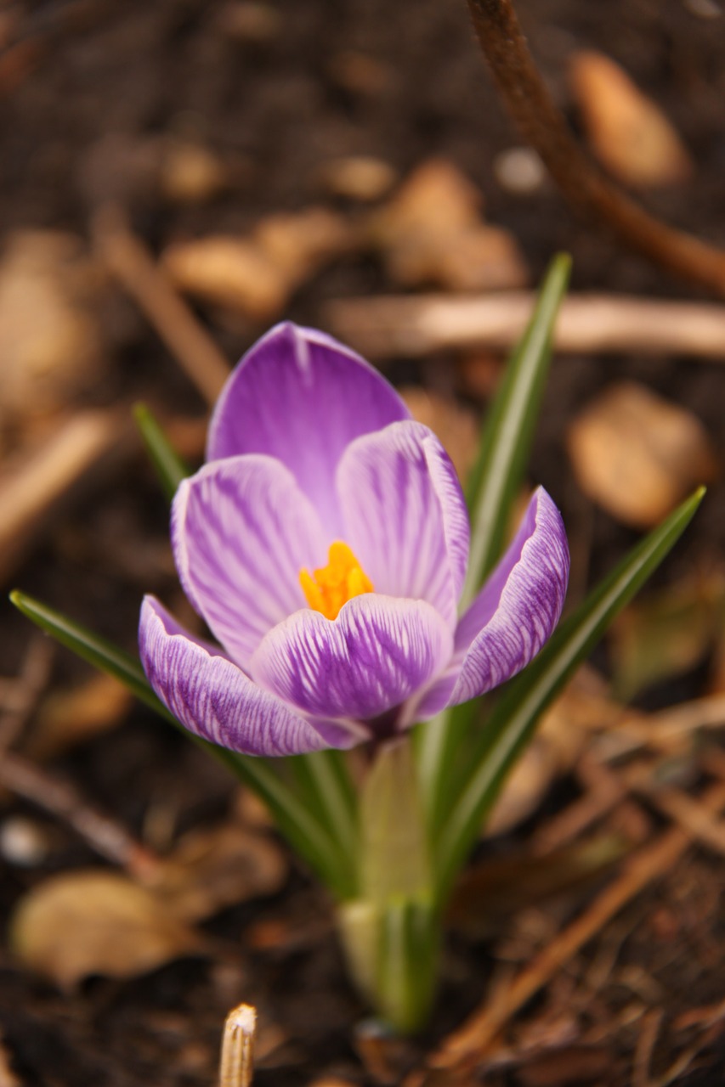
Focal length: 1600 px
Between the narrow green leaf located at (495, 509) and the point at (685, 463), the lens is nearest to the narrow green leaf located at (495, 509).
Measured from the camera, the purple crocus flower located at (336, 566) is 19cm away.
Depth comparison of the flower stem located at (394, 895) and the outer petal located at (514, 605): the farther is the flower stem.
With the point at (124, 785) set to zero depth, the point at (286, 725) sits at -8cm.
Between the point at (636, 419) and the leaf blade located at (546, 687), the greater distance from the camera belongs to the point at (636, 419).
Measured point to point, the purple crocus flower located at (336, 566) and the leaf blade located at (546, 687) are 3cm apart.
